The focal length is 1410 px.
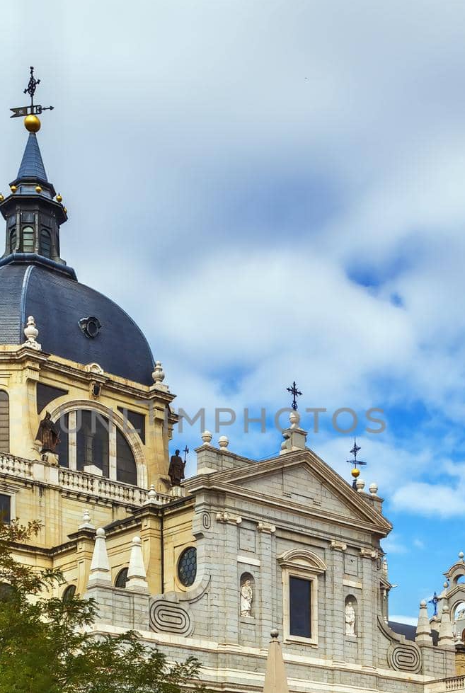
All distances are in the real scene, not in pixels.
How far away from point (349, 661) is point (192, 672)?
2813 centimetres

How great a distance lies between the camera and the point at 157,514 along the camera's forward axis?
54683 mm

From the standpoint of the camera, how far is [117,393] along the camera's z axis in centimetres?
6942

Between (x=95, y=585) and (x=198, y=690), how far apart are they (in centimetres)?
1954

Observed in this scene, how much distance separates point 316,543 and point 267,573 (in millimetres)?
3196

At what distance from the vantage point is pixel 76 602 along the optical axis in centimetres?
2732

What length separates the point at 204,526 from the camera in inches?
2024

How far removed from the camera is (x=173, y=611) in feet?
160

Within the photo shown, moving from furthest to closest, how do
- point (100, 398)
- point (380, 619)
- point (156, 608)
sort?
point (100, 398) > point (380, 619) > point (156, 608)

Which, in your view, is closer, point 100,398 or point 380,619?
point 380,619

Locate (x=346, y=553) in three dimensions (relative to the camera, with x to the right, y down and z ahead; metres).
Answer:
(4.57, 8.32, 56.10)

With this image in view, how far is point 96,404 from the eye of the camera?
68013 mm

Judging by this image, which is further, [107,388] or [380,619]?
[107,388]

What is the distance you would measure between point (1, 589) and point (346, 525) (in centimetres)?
2436

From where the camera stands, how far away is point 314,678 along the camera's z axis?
173 ft

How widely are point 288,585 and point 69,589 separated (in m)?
8.39

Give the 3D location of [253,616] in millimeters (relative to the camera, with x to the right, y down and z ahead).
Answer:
(760, 9986, 51542)

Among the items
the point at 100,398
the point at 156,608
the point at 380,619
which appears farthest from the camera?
the point at 100,398

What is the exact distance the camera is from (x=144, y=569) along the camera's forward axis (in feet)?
161

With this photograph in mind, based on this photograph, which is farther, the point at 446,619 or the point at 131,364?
the point at 131,364

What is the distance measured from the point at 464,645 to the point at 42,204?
110 feet

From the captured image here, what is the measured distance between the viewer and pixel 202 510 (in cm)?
5154

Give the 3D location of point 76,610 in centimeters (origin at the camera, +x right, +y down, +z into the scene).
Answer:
(-306, 518, 2736)
